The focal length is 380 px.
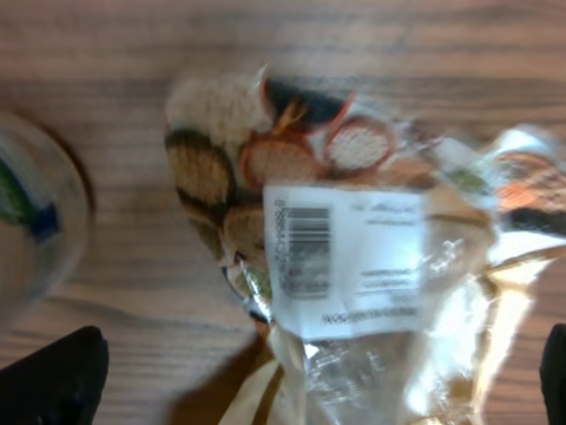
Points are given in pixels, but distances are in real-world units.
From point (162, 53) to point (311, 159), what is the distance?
0.067m

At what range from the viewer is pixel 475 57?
132 millimetres

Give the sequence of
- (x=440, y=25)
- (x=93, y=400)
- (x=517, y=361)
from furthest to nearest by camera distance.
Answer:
(x=517, y=361) > (x=440, y=25) > (x=93, y=400)

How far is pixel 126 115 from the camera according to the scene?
0.422 feet

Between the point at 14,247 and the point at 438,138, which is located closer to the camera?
the point at 14,247

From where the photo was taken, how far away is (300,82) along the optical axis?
13.0 cm

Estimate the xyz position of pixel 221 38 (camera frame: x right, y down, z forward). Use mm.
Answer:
(-20, -56, 125)

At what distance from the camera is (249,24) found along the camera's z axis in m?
0.125

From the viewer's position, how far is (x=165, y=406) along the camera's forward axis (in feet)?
0.506

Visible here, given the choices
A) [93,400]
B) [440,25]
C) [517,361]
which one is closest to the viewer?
[93,400]

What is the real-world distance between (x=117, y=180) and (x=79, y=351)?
0.064 m

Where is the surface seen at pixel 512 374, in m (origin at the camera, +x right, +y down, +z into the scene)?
(0.105, 0.074, 0.166)

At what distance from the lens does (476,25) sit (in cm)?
13.0

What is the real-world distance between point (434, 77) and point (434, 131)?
0.019m

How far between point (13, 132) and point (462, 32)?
0.145 m

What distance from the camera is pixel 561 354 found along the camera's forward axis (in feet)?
0.256

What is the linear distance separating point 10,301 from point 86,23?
0.275 feet

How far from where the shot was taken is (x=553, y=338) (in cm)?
8.2

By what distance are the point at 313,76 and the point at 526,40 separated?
0.263 feet

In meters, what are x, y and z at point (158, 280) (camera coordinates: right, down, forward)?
(-0.045, 0.025, 0.142)

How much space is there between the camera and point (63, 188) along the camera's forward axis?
11.8 cm

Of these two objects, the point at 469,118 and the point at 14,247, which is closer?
the point at 14,247

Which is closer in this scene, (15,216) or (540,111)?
(15,216)
